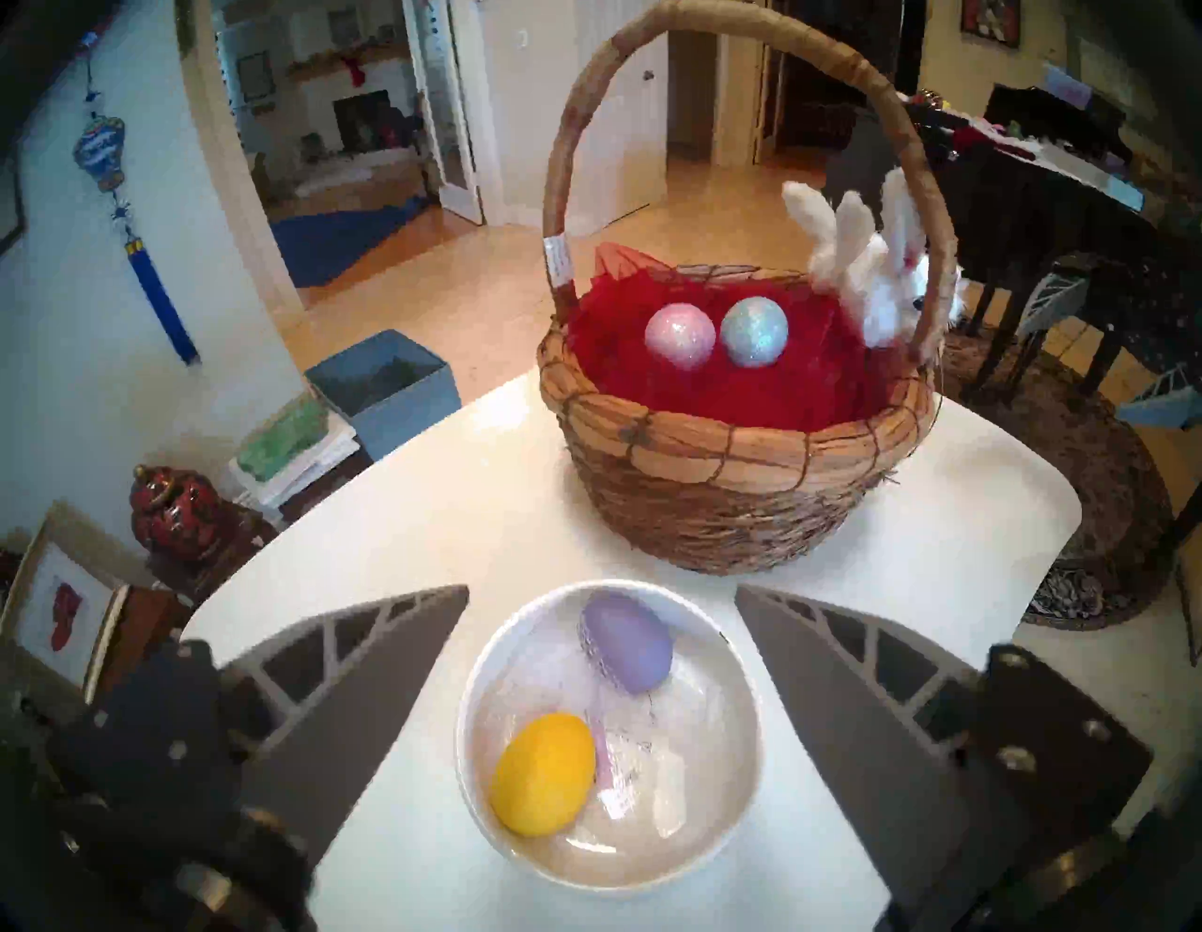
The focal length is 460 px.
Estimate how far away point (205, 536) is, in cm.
90.3
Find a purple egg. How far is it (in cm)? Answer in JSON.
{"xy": [625, 640], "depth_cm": 21.7}
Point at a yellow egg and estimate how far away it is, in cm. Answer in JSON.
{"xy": [542, 773], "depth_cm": 17.8}
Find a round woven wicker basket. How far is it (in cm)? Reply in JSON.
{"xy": [728, 481], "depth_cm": 20.8}
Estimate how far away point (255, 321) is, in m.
1.101
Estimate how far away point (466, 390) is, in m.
1.799
